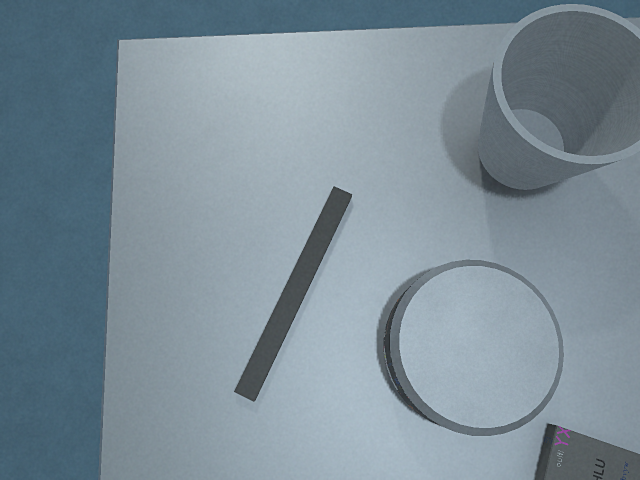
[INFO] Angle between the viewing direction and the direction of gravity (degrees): 14
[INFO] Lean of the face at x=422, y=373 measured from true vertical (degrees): 90
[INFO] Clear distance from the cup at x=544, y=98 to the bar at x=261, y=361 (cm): 8
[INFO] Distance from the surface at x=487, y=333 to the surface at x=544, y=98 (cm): 14
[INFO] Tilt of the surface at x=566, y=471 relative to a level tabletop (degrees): 0
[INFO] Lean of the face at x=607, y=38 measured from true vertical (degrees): 10
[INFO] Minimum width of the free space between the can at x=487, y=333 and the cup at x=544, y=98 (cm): 5
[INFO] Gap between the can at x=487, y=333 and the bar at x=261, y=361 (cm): 5
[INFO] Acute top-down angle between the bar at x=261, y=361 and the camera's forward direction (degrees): 24
